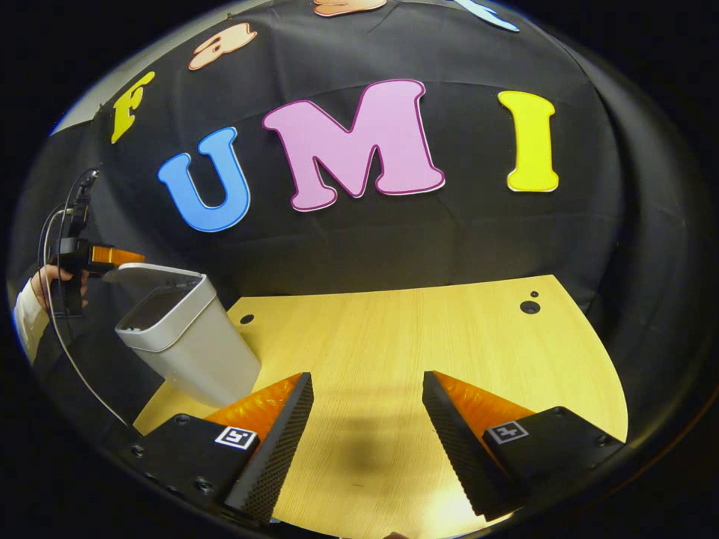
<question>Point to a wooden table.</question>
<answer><397, 337></answer>
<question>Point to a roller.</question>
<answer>I don't see a roller.</answer>
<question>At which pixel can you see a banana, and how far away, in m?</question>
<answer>I can't answer that: there isn't a banana in the photo.</answer>
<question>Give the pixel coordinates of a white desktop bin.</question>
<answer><191, 345></answer>
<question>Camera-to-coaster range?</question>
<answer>I don't see any coaster in this image.</answer>
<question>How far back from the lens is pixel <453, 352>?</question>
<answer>About 0.448 metres.</answer>
